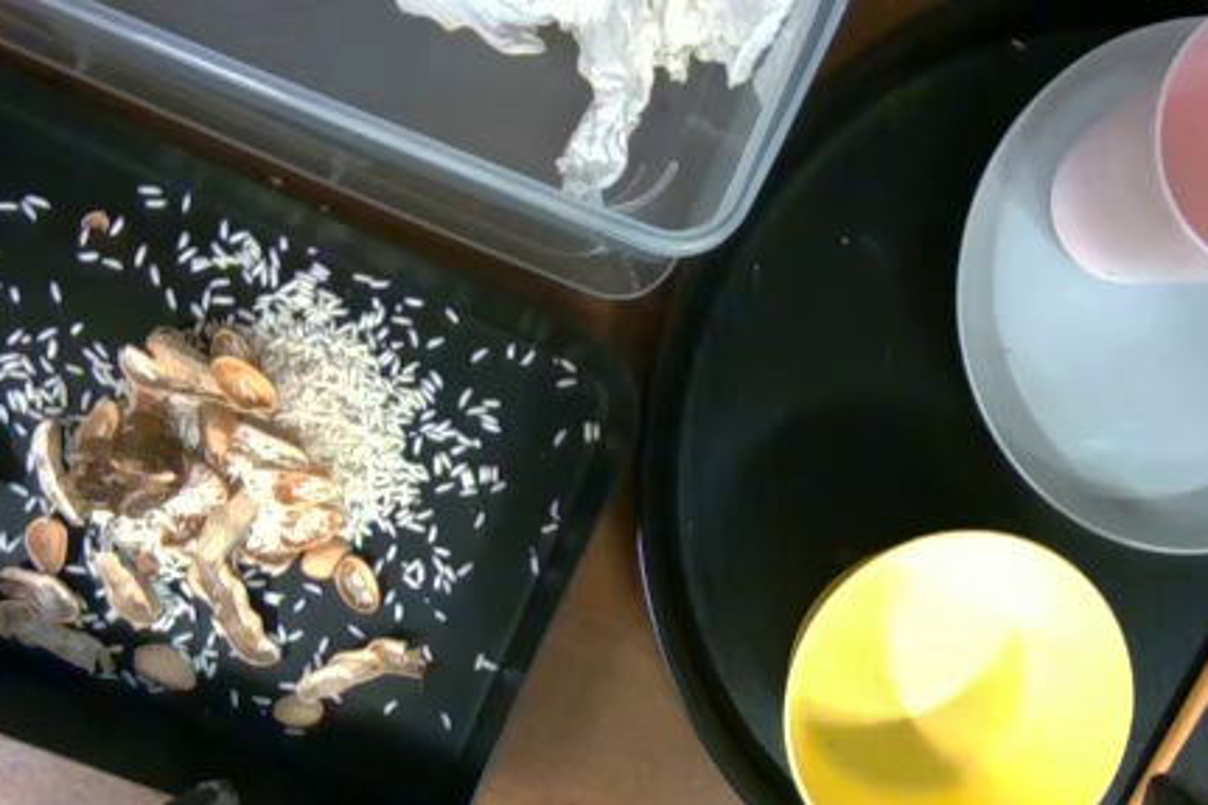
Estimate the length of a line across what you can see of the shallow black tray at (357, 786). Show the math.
True size ~ 19.5 cm
Opposite edges: (0, 730), (239, 177)
Apparent size = sqrt((239 - 0)**2 + (730 - 177)**2) = 602 px
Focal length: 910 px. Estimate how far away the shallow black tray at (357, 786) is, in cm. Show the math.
Distance = focal length * true size / apparent size = 910 * 19.5 / 602 = 29.5 cm
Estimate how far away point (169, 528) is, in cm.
30.2
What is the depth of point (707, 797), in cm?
34.4
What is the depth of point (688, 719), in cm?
33.9
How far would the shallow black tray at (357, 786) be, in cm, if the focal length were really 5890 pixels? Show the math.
Distance = focal length * true size / apparent size = 5890 * 19.5 / 602 = 190.8 cm
